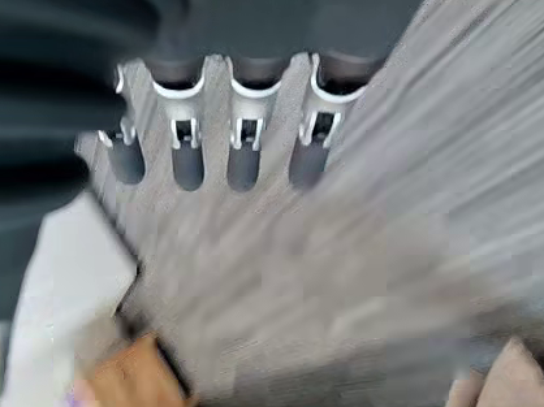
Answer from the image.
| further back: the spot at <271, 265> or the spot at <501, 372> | the spot at <271, 265> |
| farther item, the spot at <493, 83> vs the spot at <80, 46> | the spot at <493, 83> |
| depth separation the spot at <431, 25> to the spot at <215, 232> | 47 cm |
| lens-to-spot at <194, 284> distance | 128 cm |
